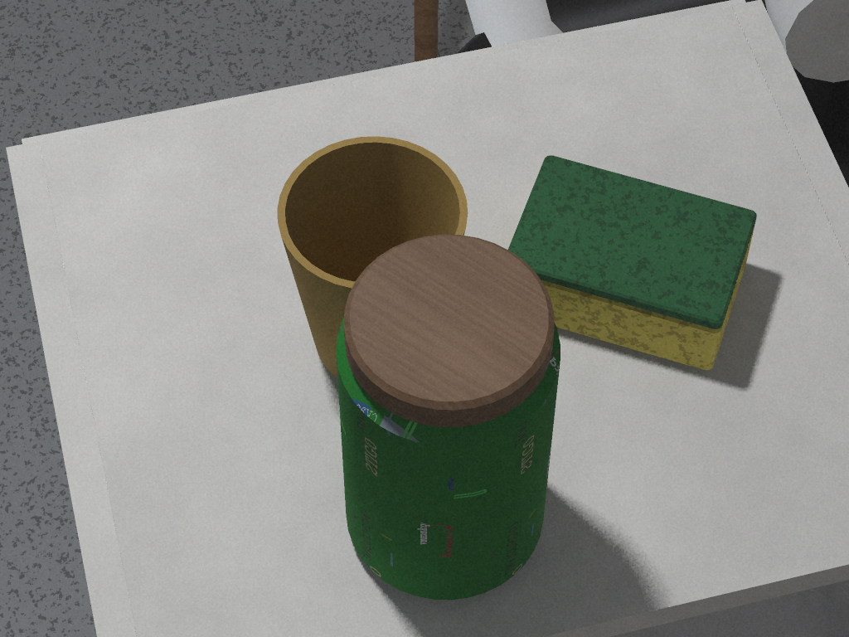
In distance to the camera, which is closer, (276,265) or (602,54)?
(276,265)

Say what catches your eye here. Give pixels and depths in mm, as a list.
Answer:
- jar (447, 414): 682 mm

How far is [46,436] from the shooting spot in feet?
7.660

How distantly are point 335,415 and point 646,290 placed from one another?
0.442 feet

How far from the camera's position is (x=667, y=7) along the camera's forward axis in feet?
4.113

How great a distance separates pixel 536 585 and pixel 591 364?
10.4 centimetres

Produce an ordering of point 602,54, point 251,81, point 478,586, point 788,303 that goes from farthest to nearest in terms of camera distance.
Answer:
point 251,81 > point 602,54 > point 788,303 > point 478,586

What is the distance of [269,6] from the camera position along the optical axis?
269.2 cm

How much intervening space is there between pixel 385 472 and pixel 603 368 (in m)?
0.162

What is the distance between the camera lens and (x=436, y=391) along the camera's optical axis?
2.234ft

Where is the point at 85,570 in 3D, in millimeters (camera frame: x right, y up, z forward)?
(-131, -97, 802)

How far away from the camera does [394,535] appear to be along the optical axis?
75.7 centimetres

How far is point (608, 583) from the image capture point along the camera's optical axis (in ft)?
2.625

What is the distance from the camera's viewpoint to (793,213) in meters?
0.898

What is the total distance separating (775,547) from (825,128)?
527 mm

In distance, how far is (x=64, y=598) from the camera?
2.224m

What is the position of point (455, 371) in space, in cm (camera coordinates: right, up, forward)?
(1.0, -1.7, 68.5)

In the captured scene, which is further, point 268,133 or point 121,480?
point 268,133
